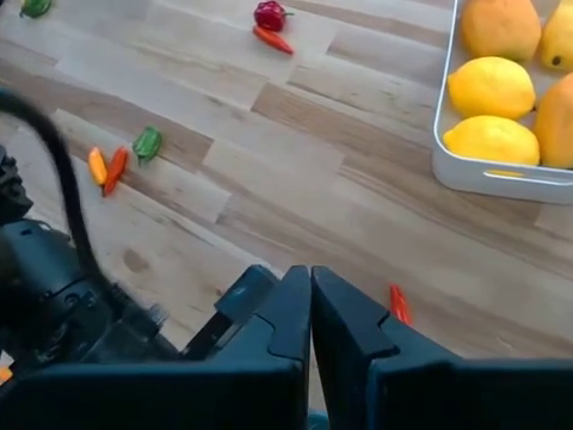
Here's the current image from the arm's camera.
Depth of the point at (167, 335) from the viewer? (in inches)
14.5 inches
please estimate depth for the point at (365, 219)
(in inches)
14.0 inches
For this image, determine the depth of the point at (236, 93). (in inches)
16.8 inches
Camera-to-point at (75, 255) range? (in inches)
8.2 inches
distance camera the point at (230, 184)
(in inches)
15.7 inches
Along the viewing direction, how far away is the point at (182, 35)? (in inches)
18.5 inches
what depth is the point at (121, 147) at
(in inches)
17.4 inches
